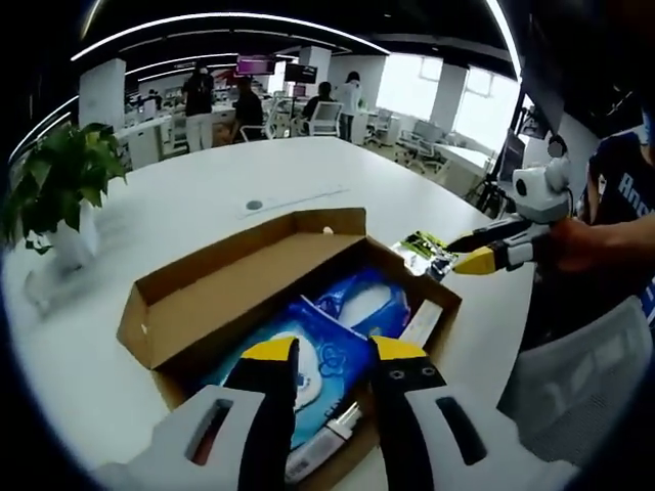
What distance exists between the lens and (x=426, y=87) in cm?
386.5

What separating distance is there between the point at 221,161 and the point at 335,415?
0.80 metres

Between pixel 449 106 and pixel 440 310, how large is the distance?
208.36 inches

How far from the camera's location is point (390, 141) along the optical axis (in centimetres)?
434.6

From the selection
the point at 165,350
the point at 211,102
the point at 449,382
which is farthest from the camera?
the point at 211,102

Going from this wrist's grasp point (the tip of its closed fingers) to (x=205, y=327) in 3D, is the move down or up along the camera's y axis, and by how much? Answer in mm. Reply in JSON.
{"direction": "down", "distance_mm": 22}

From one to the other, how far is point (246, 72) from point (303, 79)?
120.8 centimetres

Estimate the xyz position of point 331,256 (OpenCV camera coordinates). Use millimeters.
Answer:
(-5, 14, 242)

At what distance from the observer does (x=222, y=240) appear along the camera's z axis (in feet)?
0.94

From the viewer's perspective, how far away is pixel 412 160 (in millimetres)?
3748

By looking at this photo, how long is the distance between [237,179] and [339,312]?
0.50 meters

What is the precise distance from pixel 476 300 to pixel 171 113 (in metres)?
3.20

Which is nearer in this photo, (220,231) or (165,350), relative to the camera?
(165,350)

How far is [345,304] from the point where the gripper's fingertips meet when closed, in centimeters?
11.5

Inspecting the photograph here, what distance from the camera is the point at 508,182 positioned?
696 mm

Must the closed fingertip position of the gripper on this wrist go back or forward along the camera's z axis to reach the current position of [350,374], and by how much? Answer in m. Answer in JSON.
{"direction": "forward", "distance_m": 0.050}

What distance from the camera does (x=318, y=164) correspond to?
0.72 metres

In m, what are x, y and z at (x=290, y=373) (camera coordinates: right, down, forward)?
(-0.019, 0.053, 0.076)

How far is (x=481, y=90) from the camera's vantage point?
2990mm

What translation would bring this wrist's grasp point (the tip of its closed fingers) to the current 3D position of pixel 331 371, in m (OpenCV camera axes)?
(-0.002, 0.068, 0.052)

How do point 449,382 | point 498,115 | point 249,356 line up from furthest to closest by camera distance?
point 498,115 → point 449,382 → point 249,356

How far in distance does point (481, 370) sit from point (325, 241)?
0.31 m

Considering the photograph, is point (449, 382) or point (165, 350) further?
point (449, 382)

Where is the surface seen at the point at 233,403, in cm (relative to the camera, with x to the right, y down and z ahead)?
(-3.2, 5.0, 4.9)

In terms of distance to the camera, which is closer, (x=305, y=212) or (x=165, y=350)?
(x=165, y=350)

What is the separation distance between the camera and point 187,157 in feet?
2.24

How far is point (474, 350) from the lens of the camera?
25.4 cm
